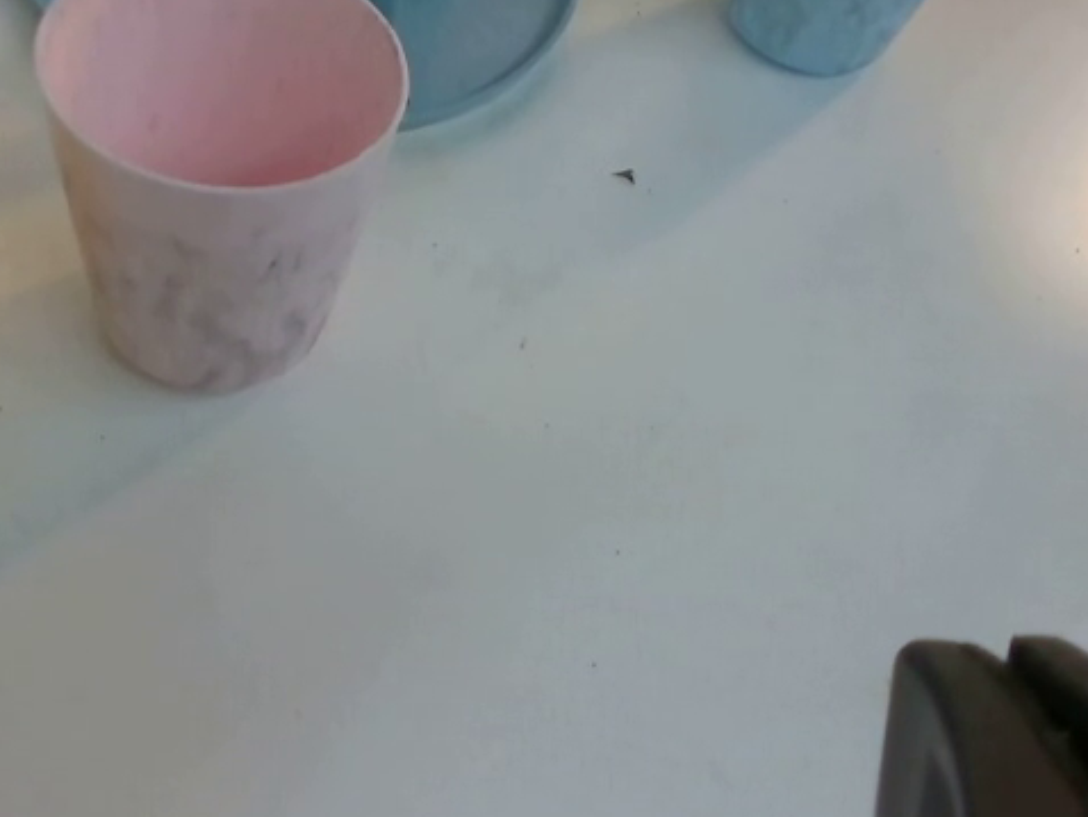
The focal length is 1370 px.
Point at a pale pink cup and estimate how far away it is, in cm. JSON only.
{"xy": [224, 80], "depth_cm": 33.8}
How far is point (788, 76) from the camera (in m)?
0.468
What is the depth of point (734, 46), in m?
0.473
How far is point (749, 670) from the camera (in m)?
0.335
